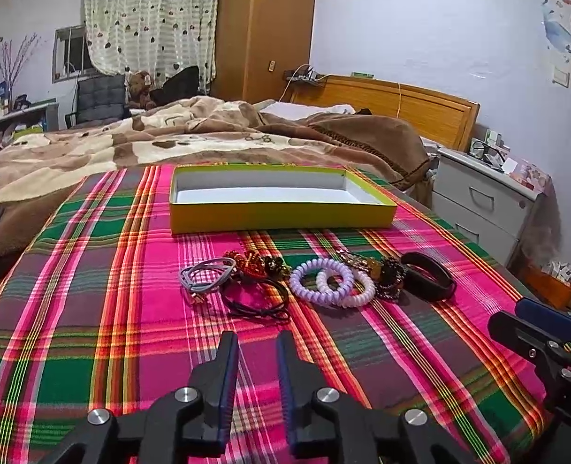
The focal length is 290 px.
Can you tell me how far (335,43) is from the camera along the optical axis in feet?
5.964

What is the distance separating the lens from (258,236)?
1.000ft

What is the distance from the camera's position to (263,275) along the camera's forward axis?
0.219 metres

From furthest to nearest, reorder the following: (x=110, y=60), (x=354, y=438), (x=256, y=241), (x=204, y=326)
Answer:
(x=110, y=60) → (x=256, y=241) → (x=204, y=326) → (x=354, y=438)

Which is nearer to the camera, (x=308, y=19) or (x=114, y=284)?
(x=114, y=284)

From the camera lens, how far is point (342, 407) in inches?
2.69

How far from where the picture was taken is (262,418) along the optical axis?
0.129 metres

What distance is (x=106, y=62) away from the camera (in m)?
1.853

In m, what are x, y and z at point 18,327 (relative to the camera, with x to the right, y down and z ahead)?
(-0.200, 0.065, 0.137)

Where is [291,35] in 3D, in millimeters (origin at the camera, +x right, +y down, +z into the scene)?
(83, -1591, 1932)

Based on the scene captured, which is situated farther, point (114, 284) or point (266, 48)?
point (266, 48)

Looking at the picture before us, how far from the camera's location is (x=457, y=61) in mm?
1124

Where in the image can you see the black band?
[428,281]

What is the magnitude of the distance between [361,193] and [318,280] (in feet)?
0.814

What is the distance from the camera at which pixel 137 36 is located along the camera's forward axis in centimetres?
192.3

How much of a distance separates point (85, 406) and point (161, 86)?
9.234 ft

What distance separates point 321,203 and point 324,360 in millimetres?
192

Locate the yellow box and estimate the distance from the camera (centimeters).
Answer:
[282,213], 31.8 centimeters

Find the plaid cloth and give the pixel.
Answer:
(76,312)

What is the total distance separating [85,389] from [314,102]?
7.226 feet
